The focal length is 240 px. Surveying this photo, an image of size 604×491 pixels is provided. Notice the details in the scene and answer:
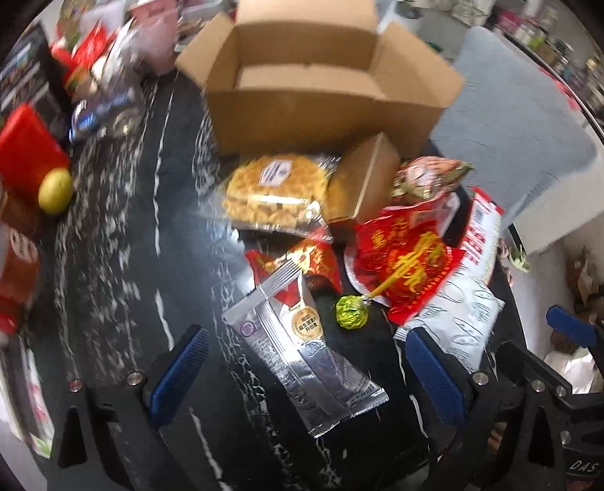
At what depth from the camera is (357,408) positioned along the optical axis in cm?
14.7

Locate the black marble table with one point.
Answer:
(122, 267)

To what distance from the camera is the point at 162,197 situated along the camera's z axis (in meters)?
0.22

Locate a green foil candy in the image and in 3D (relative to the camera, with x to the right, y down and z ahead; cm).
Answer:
(351, 312), at (3.6, 4.8, 16.6)

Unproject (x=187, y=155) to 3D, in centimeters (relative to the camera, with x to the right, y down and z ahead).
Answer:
(-13.0, -10.4, 24.0)

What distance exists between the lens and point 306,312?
149 millimetres

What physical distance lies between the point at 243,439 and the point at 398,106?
31.6 cm

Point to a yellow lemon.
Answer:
(55, 190)

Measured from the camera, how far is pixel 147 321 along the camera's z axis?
170 mm

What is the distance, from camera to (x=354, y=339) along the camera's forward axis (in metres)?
0.18

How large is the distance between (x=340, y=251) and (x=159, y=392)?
0.17 m

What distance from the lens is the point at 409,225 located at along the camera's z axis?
17.0 centimetres

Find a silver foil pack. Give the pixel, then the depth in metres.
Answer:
(306,353), 0.140 metres

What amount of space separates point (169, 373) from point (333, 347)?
0.14 metres

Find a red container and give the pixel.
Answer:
(24, 149)

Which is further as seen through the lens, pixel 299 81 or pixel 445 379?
pixel 299 81

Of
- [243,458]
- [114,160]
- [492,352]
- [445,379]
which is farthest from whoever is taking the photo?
[114,160]

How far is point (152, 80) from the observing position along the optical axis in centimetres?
31.3

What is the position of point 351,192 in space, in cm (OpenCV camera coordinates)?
(3.8, -4.1, 17.8)

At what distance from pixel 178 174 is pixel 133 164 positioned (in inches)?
3.09

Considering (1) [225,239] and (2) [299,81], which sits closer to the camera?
(1) [225,239]

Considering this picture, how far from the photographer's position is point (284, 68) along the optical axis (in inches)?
12.55
